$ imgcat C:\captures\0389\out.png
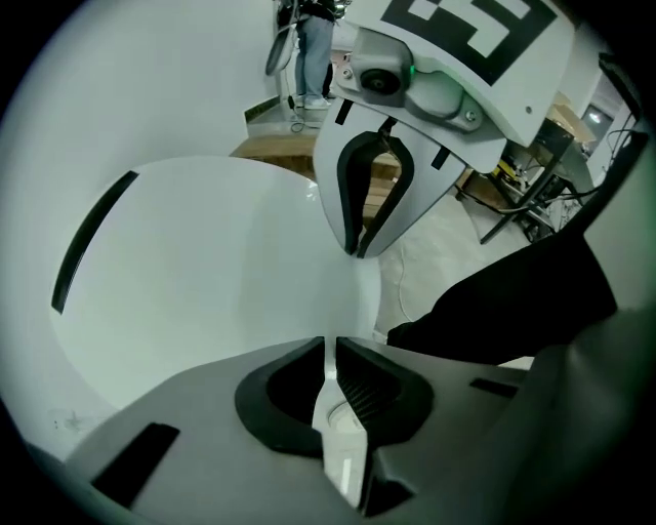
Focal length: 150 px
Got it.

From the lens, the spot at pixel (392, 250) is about 71.7 cm away.
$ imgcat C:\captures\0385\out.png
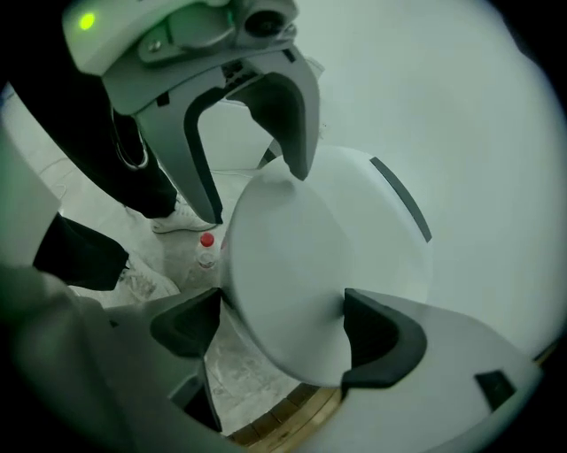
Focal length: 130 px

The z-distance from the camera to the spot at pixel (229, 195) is 66.7 cm.
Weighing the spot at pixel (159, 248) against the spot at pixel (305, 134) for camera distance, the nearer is the spot at pixel (305, 134).
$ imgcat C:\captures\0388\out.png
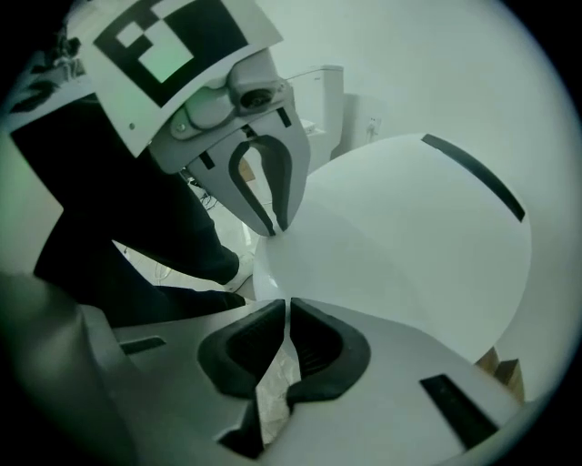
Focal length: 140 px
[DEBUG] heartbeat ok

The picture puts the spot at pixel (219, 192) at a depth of 9.9 cm.
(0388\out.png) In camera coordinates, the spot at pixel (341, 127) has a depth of 63.3 cm.
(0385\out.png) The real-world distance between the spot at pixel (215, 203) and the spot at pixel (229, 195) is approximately 63.7 cm.
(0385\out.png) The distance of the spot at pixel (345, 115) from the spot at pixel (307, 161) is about 67.6 cm.
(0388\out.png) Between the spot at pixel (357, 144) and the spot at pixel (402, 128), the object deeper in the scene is the spot at pixel (357, 144).
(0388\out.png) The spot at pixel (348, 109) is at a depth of 58.9 cm.
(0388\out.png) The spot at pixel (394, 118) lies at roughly 40.6 cm from the camera.
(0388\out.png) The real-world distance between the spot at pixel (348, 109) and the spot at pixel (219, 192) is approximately 90.1 cm.
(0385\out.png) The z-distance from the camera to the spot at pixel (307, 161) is 11.2 cm.
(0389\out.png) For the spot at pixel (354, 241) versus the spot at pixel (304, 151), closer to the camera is the spot at pixel (354, 241).
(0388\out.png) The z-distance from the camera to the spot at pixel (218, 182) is 9.5 cm.
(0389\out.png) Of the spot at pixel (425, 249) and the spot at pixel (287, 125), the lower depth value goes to the spot at pixel (425, 249).
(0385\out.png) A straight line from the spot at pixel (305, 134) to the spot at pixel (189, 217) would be 51.0 cm long.
